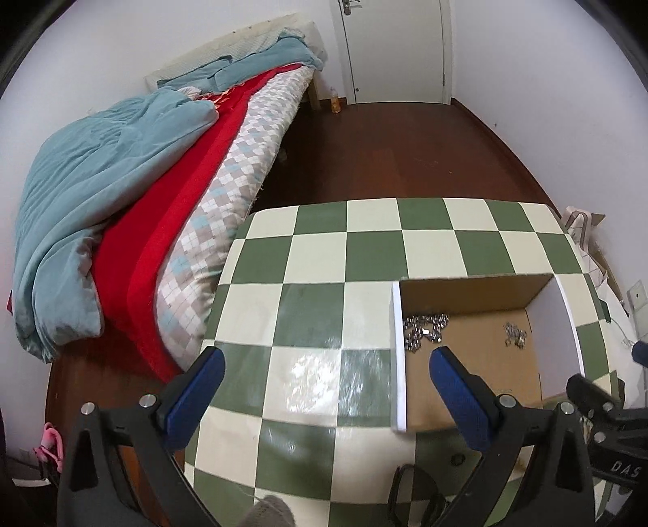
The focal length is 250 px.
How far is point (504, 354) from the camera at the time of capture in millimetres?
204

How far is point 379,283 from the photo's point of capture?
0.279 metres

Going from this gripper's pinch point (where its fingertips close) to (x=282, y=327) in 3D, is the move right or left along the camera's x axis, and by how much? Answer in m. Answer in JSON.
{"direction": "left", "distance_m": 0.048}

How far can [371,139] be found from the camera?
4.382ft

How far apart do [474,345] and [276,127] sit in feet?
2.440

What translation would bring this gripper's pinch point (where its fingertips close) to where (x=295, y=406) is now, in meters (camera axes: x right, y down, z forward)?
(-0.030, 0.094, 0.087)

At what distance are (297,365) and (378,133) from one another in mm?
1543

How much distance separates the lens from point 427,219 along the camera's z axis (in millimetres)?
323

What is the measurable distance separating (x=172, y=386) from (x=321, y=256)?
0.256 meters

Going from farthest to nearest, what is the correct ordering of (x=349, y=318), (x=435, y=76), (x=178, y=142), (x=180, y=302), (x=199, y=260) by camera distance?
(x=435, y=76)
(x=178, y=142)
(x=199, y=260)
(x=180, y=302)
(x=349, y=318)

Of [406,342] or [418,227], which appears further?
[418,227]

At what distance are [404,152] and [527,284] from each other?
1.249 m

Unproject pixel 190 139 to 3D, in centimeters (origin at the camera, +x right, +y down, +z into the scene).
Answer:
(-36.0, -35.9, 51.3)

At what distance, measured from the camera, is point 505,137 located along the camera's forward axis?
1.027 m

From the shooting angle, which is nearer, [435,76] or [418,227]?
[418,227]

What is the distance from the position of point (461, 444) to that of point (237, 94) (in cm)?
134.5

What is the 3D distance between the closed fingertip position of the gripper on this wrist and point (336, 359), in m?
0.120

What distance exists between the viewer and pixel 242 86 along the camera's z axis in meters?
1.023

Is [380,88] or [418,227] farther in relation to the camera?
[380,88]

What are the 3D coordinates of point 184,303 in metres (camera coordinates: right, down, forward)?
(-0.196, 0.039, 0.303)

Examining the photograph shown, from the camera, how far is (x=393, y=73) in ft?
4.823

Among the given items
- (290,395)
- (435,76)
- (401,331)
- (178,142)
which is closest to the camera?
(401,331)

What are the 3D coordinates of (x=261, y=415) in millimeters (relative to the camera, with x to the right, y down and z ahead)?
(-65, 141, 215)

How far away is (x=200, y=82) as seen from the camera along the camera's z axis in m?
1.284

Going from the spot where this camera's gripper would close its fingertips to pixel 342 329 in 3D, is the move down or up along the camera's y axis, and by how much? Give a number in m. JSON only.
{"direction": "down", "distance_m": 0.022}

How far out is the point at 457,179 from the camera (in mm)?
1030

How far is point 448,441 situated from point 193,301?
349 millimetres
